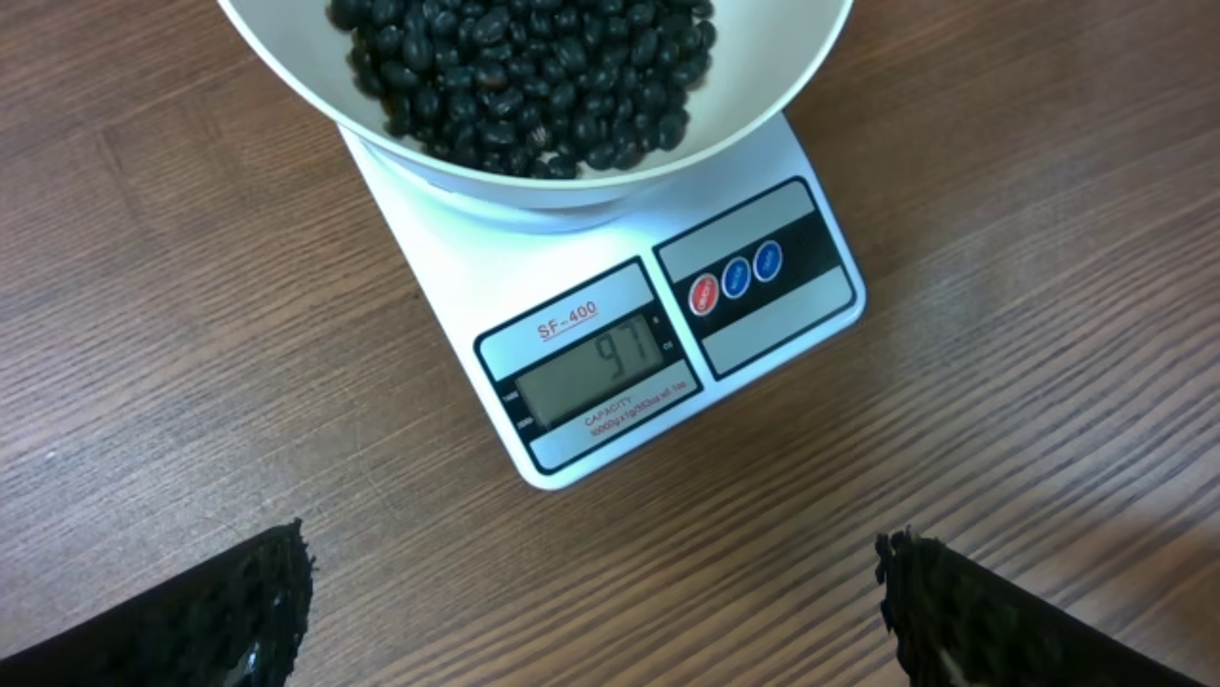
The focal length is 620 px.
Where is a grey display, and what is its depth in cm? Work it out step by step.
Pixel: (612, 361)
Edges: (529, 405), (653, 337)
Size in pixels = √((653 − 529)² + (405 − 337)²) = 141 px
Real size ≈ 5.1 cm
Depth = focal length × real size ÷ size in pixels = 620 × 5.1 ÷ 141 = 22.4 cm
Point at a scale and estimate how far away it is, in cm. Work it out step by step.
Pixel: (620, 321)
Edges: (438, 316), (790, 132)
Size in pixels = √((790 − 438)² + (316 − 132)²) = 397 px
Real size ≈ 14.9 cm
Depth = focal length × real size ÷ size in pixels = 620 × 14.9 ÷ 397 = 23.3 cm
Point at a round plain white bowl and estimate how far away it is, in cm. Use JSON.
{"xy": [776, 31], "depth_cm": 18.2}
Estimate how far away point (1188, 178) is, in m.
0.294
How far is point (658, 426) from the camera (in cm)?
22.9
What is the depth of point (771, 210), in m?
0.236
